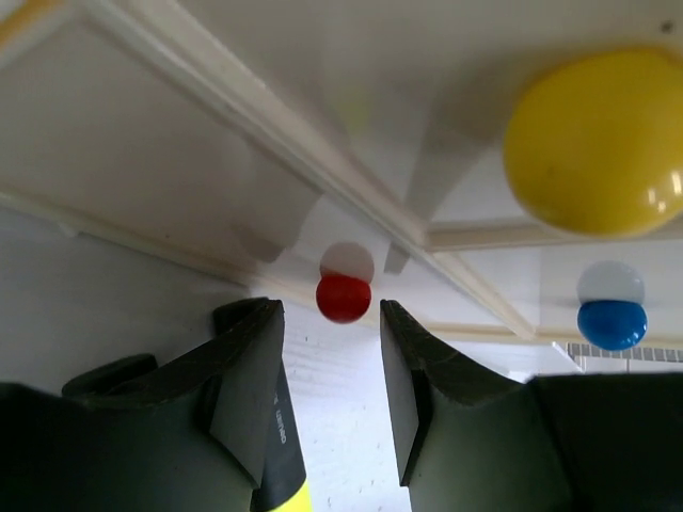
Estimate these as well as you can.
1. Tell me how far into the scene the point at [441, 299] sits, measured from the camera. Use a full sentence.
The point at [441, 299] lies at roughly 6.2 inches from the camera.
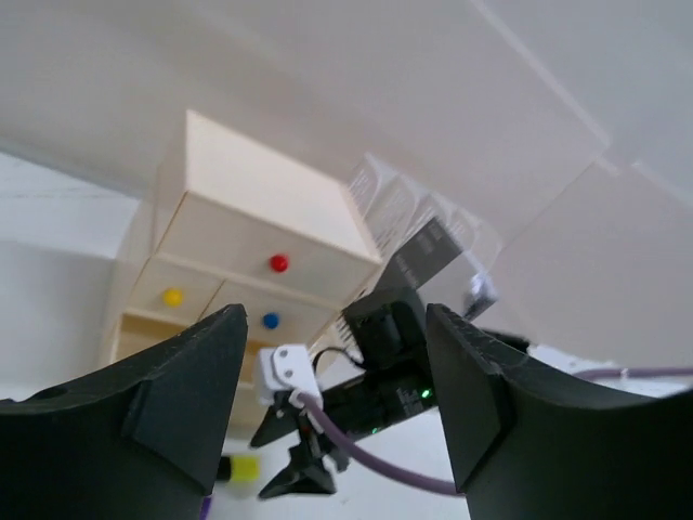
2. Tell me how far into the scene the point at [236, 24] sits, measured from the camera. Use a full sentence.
The point at [236, 24] lies at roughly 23.2 inches from the camera.
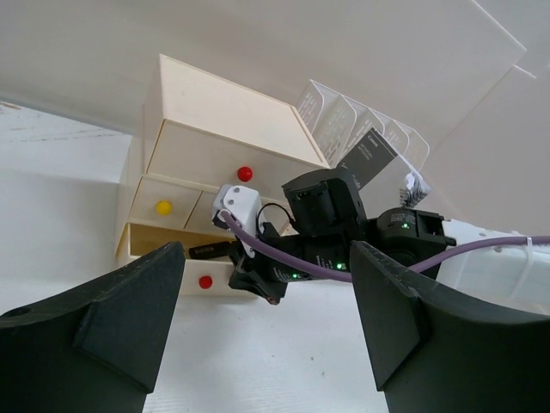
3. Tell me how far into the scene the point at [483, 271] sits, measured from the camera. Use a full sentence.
The point at [483, 271] lies at roughly 12.6 inches from the camera.
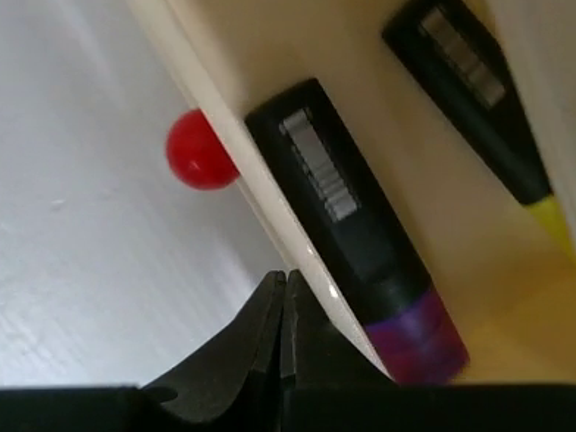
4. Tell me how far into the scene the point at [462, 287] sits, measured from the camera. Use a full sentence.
The point at [462, 287] lies at roughly 7.6 inches from the camera.
